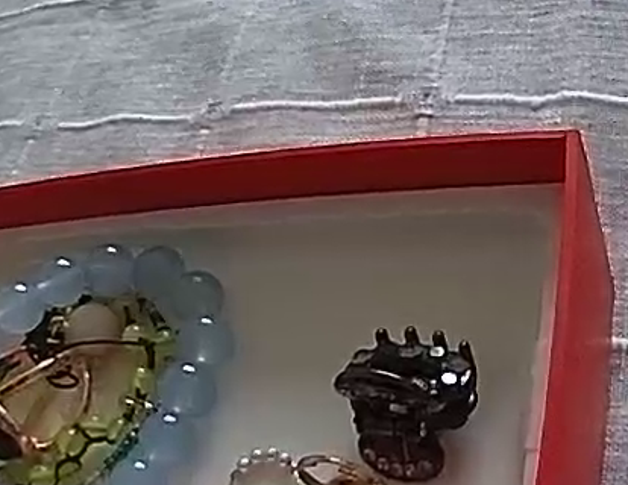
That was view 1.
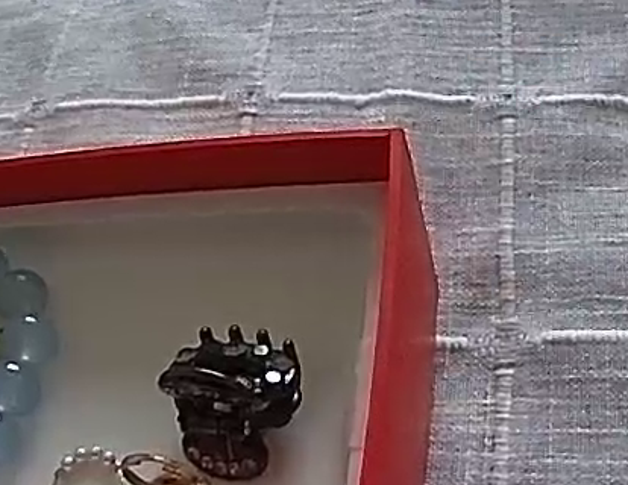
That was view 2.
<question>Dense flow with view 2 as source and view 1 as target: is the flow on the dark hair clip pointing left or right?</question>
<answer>Right</answer>
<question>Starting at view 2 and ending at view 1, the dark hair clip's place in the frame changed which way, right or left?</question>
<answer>Right</answer>
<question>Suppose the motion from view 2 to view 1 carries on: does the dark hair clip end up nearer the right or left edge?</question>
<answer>Right</answer>
